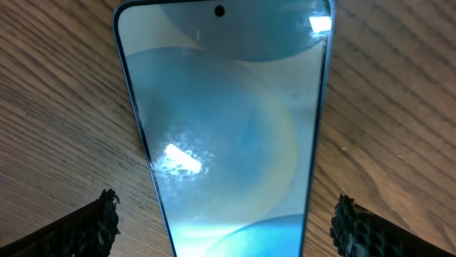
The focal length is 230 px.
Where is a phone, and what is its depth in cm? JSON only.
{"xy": [225, 58], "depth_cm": 8.5}
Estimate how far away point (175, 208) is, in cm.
12.1
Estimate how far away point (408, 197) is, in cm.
12.7
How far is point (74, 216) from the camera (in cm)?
7.3
